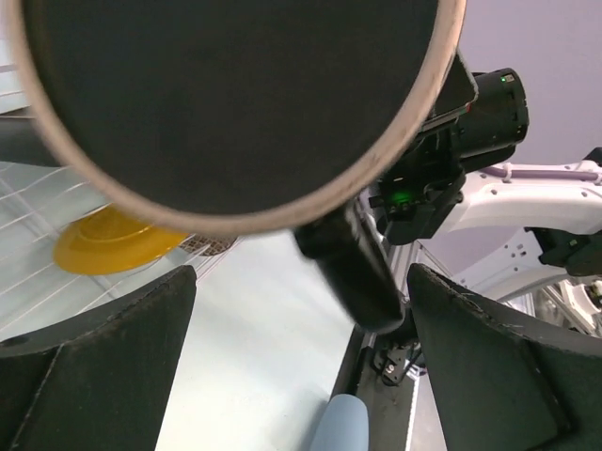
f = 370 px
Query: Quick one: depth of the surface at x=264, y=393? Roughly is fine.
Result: About 49 centimetres from the camera.
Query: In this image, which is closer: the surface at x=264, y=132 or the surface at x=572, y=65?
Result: The surface at x=264, y=132 is nearer.
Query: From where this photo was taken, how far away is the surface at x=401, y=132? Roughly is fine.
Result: 7 centimetres from the camera.
